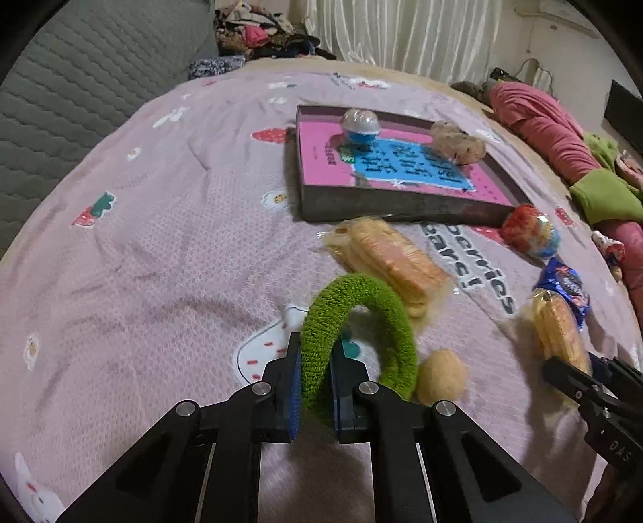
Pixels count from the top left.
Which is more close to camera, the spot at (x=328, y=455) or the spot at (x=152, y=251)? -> The spot at (x=328, y=455).
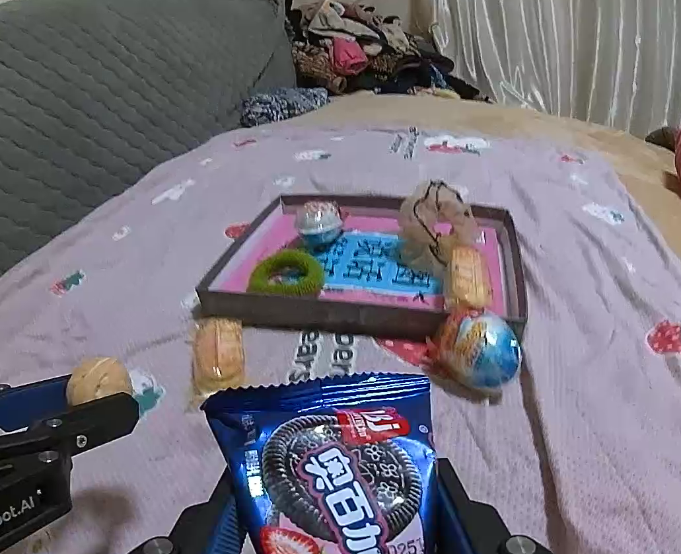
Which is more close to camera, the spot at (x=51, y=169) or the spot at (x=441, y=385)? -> The spot at (x=441, y=385).
